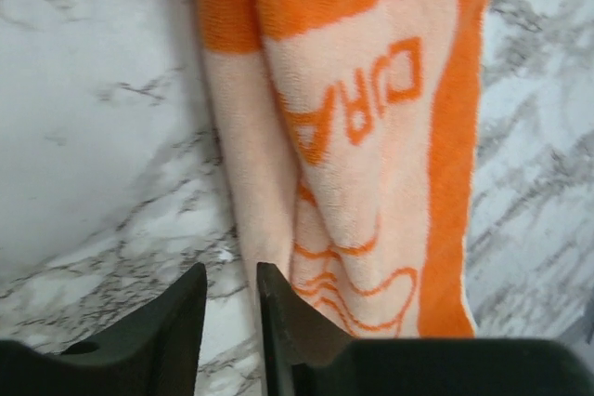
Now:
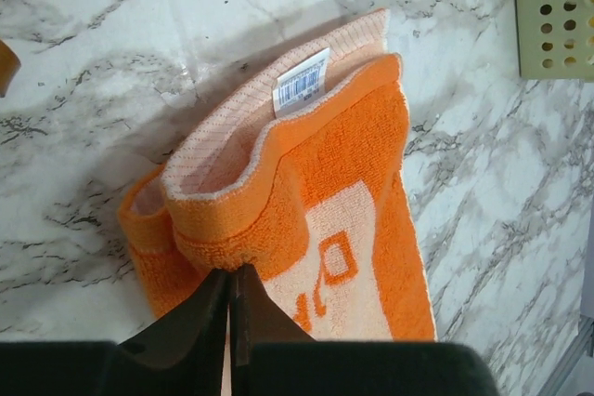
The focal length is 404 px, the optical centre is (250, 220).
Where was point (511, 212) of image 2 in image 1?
[564, 142]
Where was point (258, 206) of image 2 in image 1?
out of view
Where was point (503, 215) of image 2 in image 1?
[556, 141]
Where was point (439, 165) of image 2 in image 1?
[513, 44]
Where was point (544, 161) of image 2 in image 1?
out of view
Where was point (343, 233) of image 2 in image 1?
[417, 40]
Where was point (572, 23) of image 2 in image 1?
out of view
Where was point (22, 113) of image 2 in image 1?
out of view
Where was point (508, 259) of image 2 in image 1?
[546, 196]
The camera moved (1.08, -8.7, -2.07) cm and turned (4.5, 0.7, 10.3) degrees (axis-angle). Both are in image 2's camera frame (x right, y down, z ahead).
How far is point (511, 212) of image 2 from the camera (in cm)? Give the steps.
Same point in image 1: (564, 142)
Lens distortion: small
With the camera's turn undone = (564, 142) rotated by (-4.5, -0.7, -10.3) degrees = (535, 122)
Parallax in y = 122 - 212 = -90 px
Pixels from centre = 122 - 220 = -98 px
Depth = (focal length * move down - pixels from centre * move ahead) / parallax = (404 * (-8.7) - (-98) * (-2.07)) / (-90) = (-3514.8 - 202.86) / (-90) = -3717.66 / (-90) = 41.3 cm
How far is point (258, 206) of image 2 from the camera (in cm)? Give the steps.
Same point in image 1: out of view, so can't triangulate
Estimated depth: about 14.5 cm
